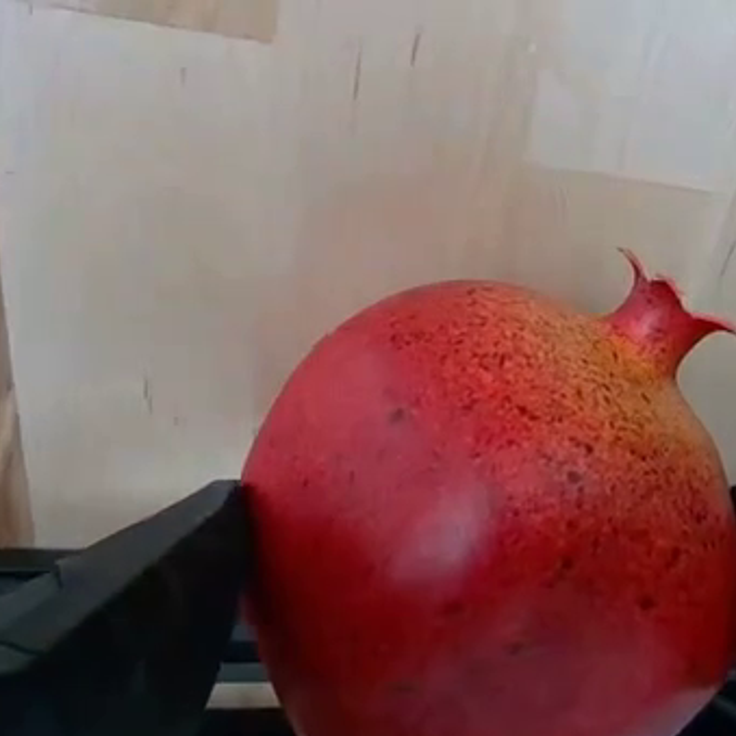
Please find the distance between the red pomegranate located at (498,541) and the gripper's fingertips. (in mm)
32mm
